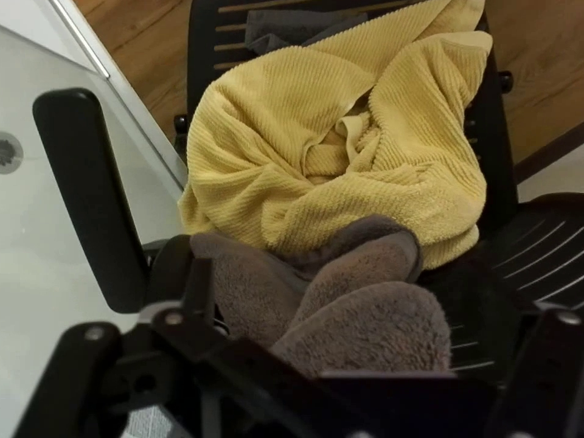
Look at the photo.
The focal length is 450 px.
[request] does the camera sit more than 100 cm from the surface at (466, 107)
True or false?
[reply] false
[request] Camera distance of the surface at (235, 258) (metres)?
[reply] That's 0.412 m.
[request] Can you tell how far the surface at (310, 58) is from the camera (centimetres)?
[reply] 60.3 cm from the camera.
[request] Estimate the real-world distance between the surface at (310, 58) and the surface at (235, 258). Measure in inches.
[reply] 12.8 in or so.
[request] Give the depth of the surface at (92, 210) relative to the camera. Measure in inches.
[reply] 14.5 in from the camera.
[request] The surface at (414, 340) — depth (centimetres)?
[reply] Roughly 21.5 cm.
